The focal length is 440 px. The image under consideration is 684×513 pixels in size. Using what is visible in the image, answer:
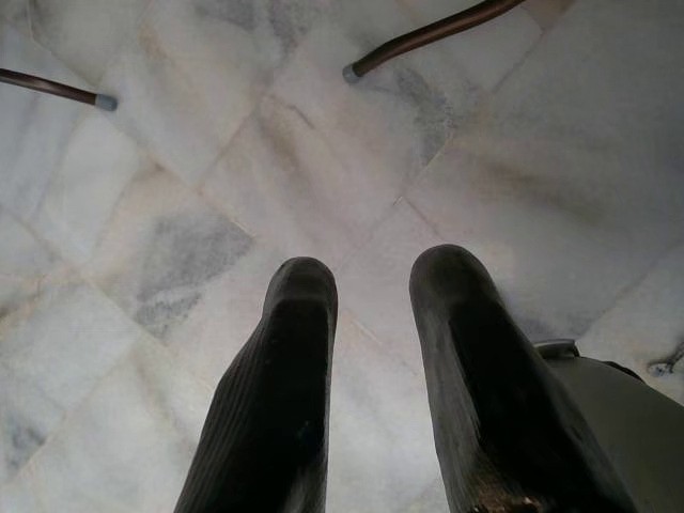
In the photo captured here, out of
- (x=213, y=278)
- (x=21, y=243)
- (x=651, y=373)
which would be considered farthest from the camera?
(x=21, y=243)

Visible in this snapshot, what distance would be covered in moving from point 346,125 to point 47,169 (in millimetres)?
563

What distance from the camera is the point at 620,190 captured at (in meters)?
0.57

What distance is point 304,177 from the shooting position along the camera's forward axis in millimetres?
665

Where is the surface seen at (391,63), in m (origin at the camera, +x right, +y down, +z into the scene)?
(0.067, -0.280, 0.632)

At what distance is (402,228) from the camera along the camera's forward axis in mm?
633

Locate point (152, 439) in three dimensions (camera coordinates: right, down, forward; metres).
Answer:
(-0.330, 0.314, 0.738)

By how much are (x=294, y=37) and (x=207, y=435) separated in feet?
2.31

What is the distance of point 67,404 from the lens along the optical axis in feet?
2.55

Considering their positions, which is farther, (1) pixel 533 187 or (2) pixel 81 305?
(2) pixel 81 305

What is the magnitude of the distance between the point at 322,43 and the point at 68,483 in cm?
87.7

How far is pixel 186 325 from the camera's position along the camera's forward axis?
71.7cm

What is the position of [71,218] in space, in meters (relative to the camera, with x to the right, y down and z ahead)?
(-0.491, -0.067, 0.772)

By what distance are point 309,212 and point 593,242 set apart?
1.308 feet

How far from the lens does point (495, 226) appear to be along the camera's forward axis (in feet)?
1.99

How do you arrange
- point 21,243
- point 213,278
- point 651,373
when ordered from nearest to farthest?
point 651,373 → point 213,278 → point 21,243

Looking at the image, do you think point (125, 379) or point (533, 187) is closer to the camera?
point (533, 187)

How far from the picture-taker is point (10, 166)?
807 mm

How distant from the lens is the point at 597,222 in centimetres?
57.7

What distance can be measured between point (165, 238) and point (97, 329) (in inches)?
8.28

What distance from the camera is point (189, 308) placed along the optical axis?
0.71 meters

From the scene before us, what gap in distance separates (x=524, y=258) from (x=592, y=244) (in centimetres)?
8.9

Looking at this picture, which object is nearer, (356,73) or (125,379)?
(356,73)
